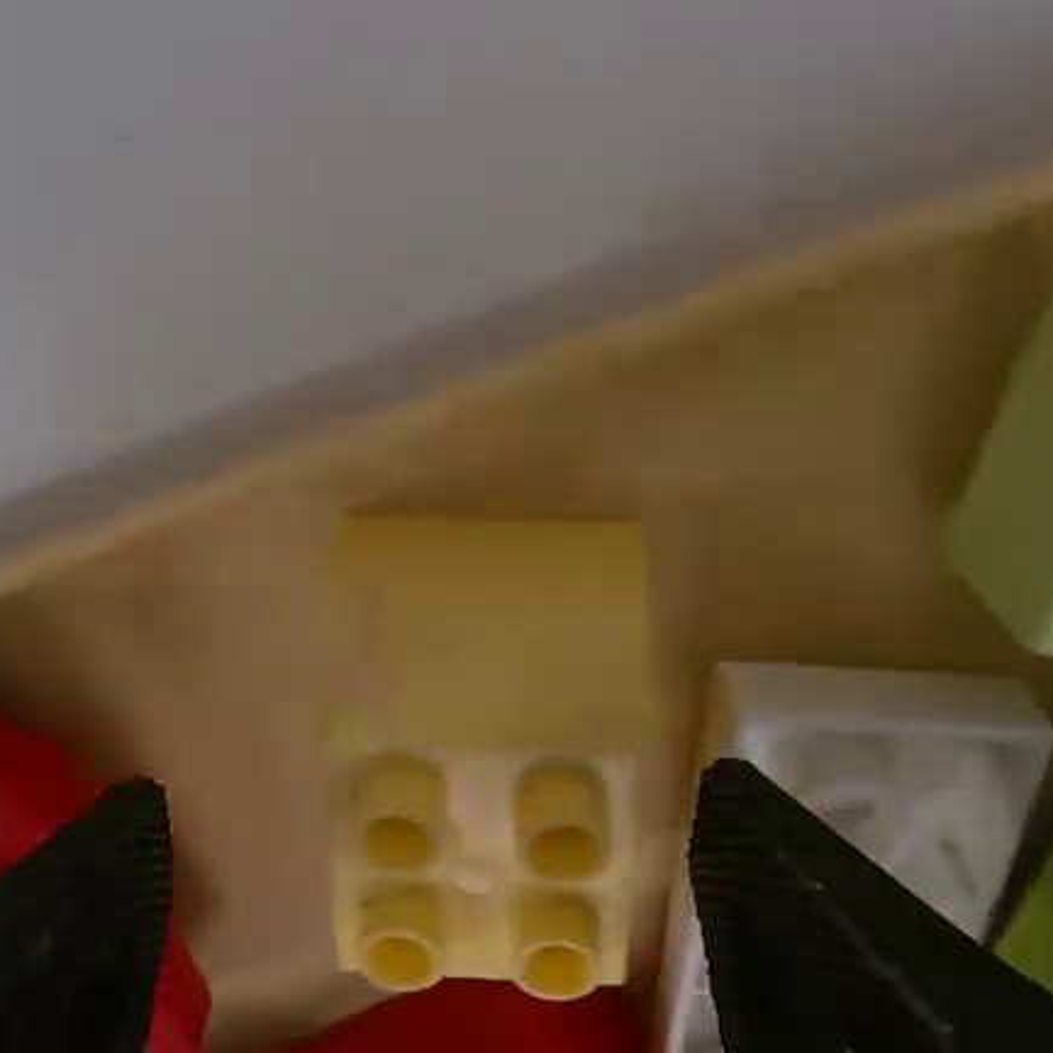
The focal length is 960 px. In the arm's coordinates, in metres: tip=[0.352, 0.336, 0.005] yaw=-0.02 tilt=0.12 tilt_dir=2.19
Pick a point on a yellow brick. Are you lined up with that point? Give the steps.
Yellow brick: at (493, 642)
Spot straight below the gripper: (435, 792)
Gap right in the image ≈ 0.006 m
Gap up in the image ≈ 0.014 m
Image right, in the arm's axes = (cos(yaw), sin(yaw)) = (cos(-0.02), sin(-0.02)) = (1.000, -0.020)
Image up, in the arm's axes = (-sin(yaw), cos(yaw)) = (0.020, 1.000)
Move = gap right * image right + gap up * image up = 0.006 * (1.000, -0.020) + 0.014 * (0.020, 1.000) = (0.006, 0.014) m
Target = tip + move = (0.352, 0.336) + (0.006, 0.014) = (0.358, 0.350) m
Distance to move = sqrt(0.006^2 + 0.014^2) = 0.015 m
Lined up (within 0.02 m)? 0.015 < 0.02, so yes
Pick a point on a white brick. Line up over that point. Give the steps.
White brick: at (883, 788)
Spot straight below the gripper: (435, 792)
Gap right in the image ≈ 0.049 m
Gap up in the image ≈ -0.004 m
Image right, in the arm's axes = (cos(yaw), sin(yaw)) = (cos(-0.02), sin(-0.02)) = (1.000, -0.020)
Image up, in the arm's axes = (-sin(yaw), cos(yaw)) = (0.020, 1.000)
Move = gap right * image right + gap up * image up = 0.049 * (1.000, -0.020) + (-0.004) * (0.020, 1.000) = (0.049, -0.005) m
Target = tip + move = (0.352, 0.336) + (0.049, -0.005) = (0.401, 0.331) m
Distance to move = sqrt(0.049^2 + (-0.005)^2) = 0.049 m
Lined up already (within 0.02 m)? 0.049 >= 0.02, so no
